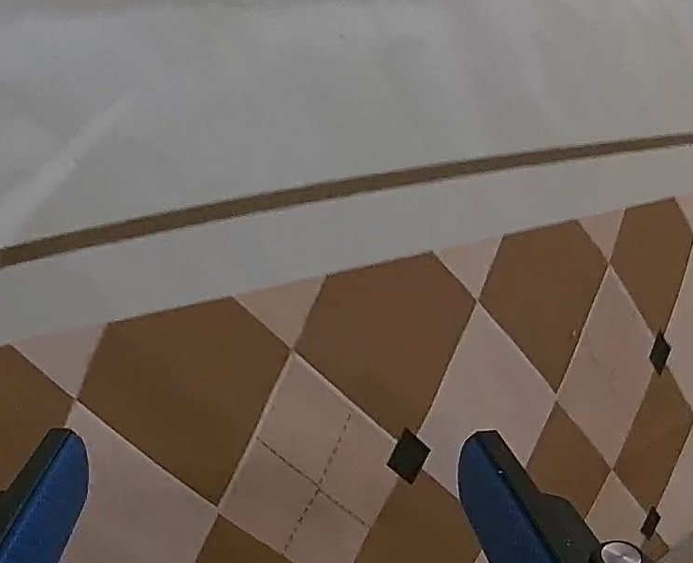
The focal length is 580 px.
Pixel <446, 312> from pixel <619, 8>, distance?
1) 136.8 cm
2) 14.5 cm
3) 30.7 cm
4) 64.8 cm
2

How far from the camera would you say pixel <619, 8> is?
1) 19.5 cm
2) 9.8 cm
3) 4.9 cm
1

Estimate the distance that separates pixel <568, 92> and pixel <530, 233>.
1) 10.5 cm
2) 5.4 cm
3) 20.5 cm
2

